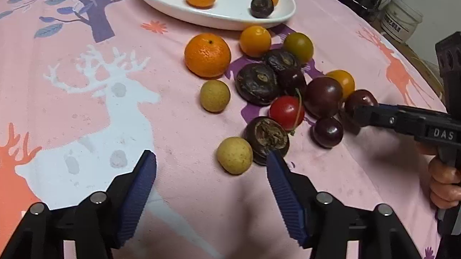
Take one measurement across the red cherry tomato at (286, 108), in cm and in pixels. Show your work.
Actual size ~ 3.0 cm
Opposite edges: (276, 98), (302, 122)
Size in the image = sqrt((302 - 276)**2 + (122 - 98)**2) = 35 px
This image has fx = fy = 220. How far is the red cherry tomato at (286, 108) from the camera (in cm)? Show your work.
Depth = focal length * actual size / size in the image = 220 * 3.0 / 35 = 18.9 cm
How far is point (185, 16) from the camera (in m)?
0.23
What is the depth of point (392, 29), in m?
0.97
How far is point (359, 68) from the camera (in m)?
0.29
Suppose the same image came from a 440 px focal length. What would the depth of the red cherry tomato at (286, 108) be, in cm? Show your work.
Depth = focal length * actual size / size in the image = 440 * 3.0 / 35 = 37.7 cm
